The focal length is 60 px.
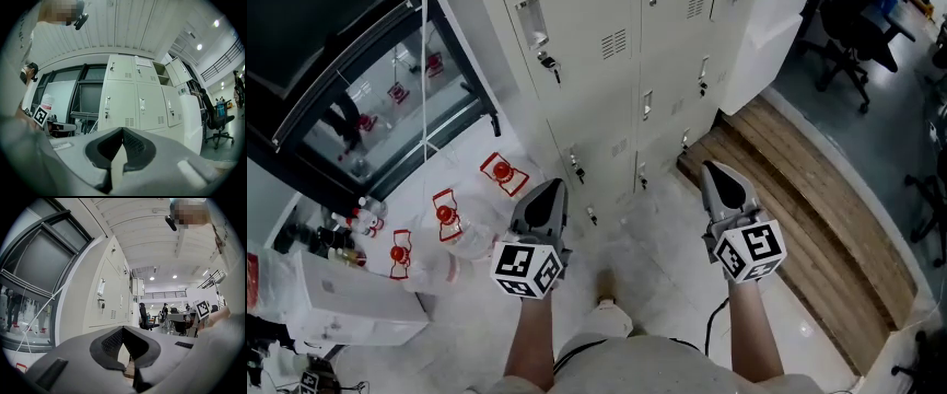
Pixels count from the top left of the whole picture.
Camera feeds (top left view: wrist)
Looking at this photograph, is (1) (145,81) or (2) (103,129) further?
(1) (145,81)

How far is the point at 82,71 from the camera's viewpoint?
1424 mm

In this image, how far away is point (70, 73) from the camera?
152.4 centimetres

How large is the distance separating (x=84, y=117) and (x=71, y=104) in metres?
0.469

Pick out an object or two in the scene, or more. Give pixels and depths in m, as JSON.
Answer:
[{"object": "lockers", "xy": [137, 103], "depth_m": 0.486}]

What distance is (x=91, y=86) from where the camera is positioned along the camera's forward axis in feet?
4.657

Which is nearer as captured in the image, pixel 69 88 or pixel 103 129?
pixel 103 129

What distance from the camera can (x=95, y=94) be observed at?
138.3 cm

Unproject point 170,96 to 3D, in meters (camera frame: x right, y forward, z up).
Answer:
(0.542, 0.548, 0.010)

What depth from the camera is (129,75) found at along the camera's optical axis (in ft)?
1.926

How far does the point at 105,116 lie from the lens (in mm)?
424

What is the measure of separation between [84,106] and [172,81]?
1.858 meters

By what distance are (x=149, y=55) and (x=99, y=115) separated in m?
2.067

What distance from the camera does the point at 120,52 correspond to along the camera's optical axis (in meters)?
1.407

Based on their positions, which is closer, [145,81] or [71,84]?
[145,81]

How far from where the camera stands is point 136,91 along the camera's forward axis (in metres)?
0.524

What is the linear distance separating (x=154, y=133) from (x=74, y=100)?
1626mm

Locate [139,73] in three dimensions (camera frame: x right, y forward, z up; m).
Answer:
(0.195, 0.613, 0.270)
